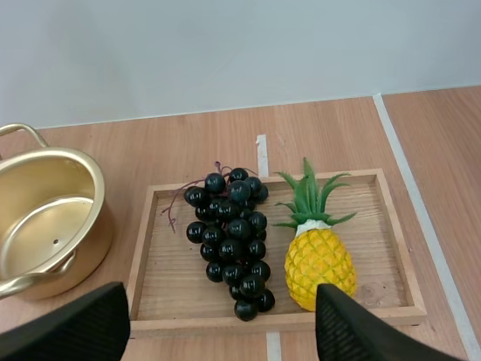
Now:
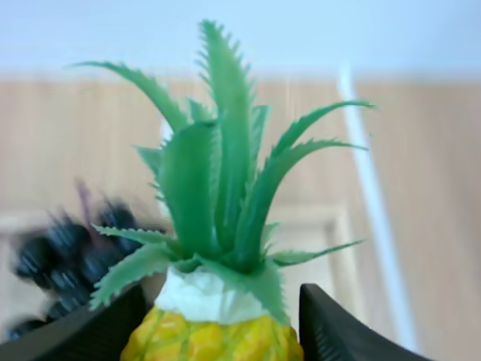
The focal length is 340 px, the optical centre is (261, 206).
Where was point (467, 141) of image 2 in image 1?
[480, 86]
